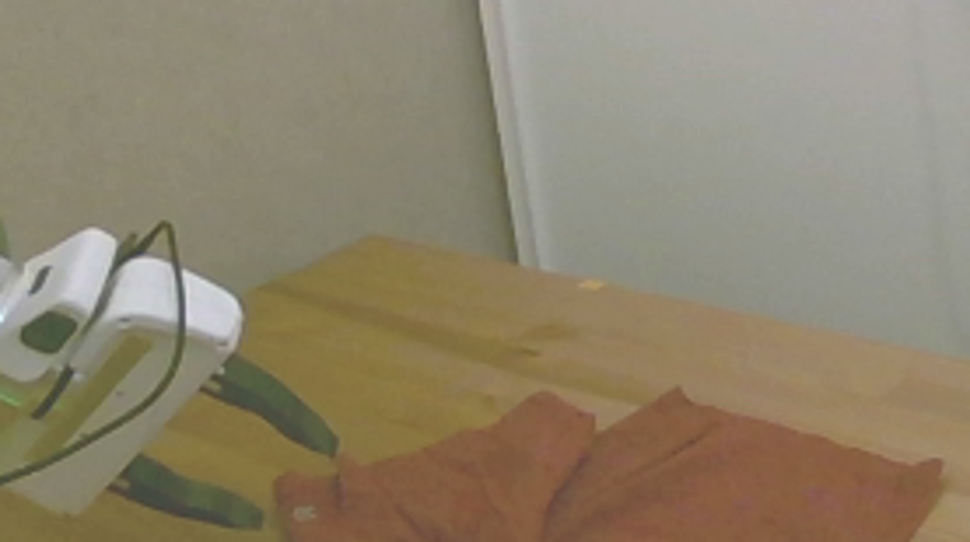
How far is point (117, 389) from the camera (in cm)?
80.1
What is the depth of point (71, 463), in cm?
83.5
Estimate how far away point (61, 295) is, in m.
0.749
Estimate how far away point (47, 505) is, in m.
0.855
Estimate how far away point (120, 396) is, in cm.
80.4
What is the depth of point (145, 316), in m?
0.763
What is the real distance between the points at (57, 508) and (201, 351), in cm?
17.3
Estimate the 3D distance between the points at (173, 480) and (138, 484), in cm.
2.1
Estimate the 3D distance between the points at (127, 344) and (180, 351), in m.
0.030
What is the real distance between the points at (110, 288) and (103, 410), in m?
0.089
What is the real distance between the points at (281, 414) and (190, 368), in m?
0.069
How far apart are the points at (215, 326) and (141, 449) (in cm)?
14.4
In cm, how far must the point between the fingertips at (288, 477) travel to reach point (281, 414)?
6.6
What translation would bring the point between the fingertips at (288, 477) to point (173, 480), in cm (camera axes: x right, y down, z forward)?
-7.1, -0.1, -1.0
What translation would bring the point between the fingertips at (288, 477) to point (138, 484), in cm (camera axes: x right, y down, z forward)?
-9.1, -0.1, -1.7
